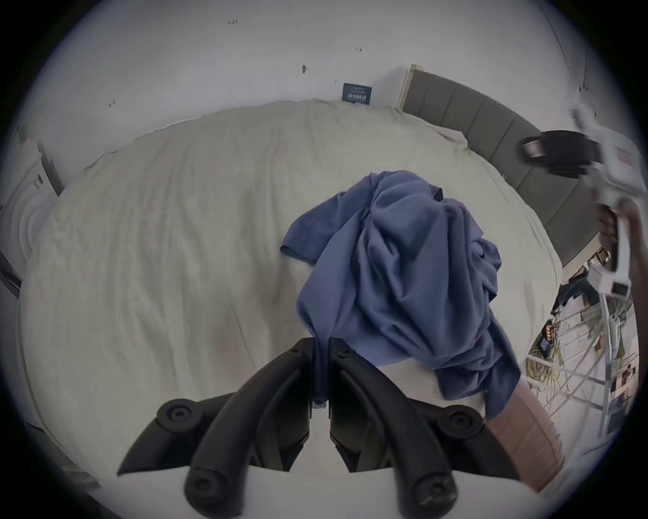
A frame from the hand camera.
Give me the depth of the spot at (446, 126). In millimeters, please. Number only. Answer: 616
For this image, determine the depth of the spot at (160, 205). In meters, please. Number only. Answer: 0.236
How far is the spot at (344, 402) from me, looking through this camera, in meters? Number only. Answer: 0.068
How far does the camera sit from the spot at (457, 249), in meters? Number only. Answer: 0.153
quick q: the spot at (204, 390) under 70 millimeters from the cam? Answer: no
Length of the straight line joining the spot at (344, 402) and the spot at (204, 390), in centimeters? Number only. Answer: 14.9
